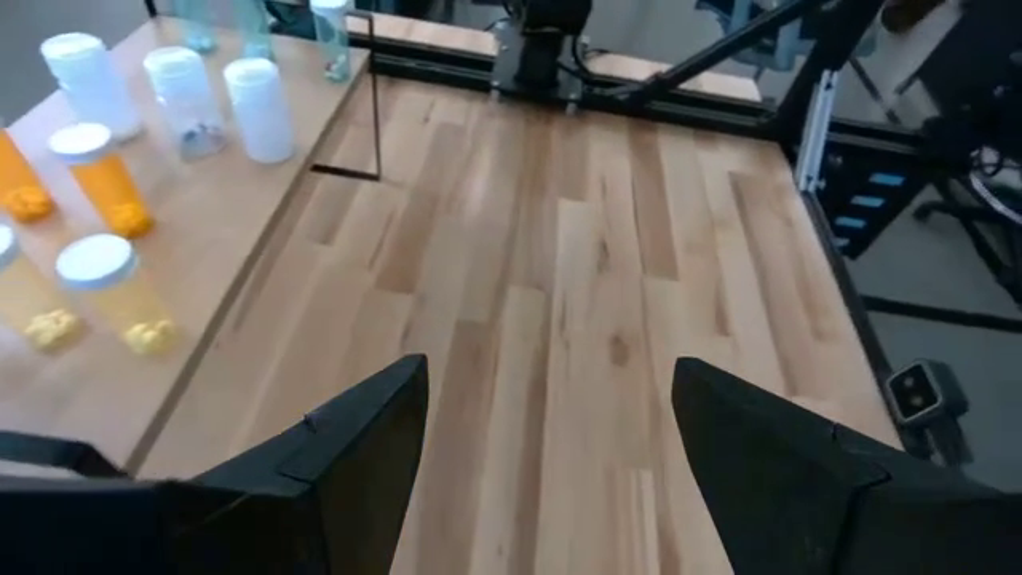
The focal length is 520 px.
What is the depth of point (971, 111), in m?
0.681
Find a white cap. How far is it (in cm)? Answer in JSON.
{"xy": [98, 262], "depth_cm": 21.1}
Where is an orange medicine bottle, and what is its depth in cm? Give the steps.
Location: (83, 144)
Endpoints: (85, 194), (124, 165)
Size in pixels = sqrt((124 - 85)**2 + (194 - 165)**2) = 49 px
True size ~ 2.6 cm
Depth = focal length * true size / size in pixels = 520 * 2.6 / 49 = 27.6 cm
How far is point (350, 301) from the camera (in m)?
0.471
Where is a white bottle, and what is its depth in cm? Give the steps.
Location: (261, 111)
Endpoints: (236, 116), (287, 104)
Size in pixels = sqrt((287 - 236)**2 + (116 - 104)**2) = 52 px
True size ~ 3.3 cm
Depth = focal length * true size / size in pixels = 520 * 3.3 / 52 = 33.0 cm
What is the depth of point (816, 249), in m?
0.602
